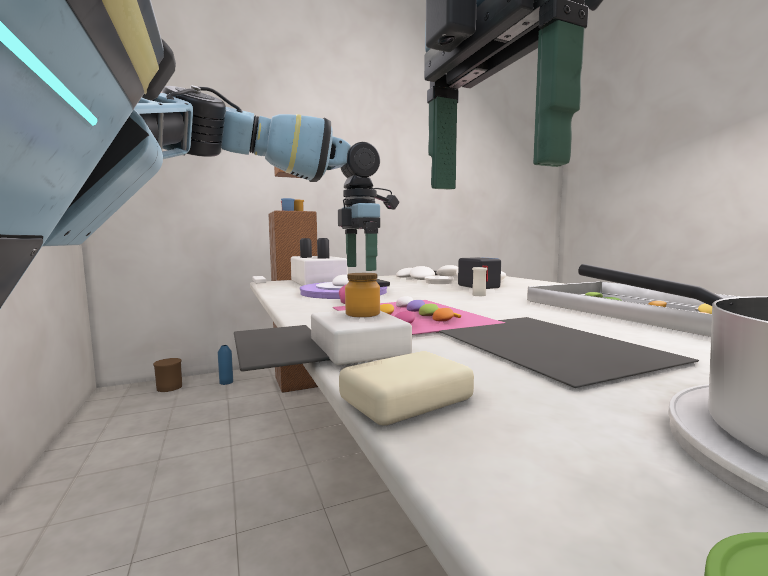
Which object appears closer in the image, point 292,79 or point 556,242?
point 292,79

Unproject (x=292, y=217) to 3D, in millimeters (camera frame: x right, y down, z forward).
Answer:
(-561, -433, 2366)

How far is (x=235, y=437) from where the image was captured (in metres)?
1.917

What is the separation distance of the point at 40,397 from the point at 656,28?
473.7cm

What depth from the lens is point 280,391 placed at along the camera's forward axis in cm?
249.4

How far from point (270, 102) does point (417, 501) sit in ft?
9.881

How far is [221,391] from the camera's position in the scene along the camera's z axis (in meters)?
2.500

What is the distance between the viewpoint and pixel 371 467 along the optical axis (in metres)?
1.658

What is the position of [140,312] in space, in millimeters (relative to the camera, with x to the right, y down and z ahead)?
(-1658, 167, 2624)

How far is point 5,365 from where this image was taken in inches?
59.94

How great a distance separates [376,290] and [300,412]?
1609 millimetres

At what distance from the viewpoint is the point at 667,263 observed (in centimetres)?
308.9

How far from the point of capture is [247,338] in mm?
876

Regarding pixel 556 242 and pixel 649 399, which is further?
pixel 556 242

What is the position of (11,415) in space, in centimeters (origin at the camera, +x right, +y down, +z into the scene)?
(-149.1, 51.0, 154.4)

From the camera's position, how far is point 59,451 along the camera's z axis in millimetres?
1799

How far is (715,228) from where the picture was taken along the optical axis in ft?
9.117

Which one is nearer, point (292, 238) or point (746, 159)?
point (292, 238)

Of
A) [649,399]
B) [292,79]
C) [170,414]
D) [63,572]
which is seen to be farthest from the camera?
[292,79]

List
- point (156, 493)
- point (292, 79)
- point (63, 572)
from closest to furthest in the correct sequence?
point (63, 572) → point (156, 493) → point (292, 79)

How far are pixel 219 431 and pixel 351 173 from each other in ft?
5.663

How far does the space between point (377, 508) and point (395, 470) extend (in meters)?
1.178

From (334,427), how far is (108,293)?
1.783 meters
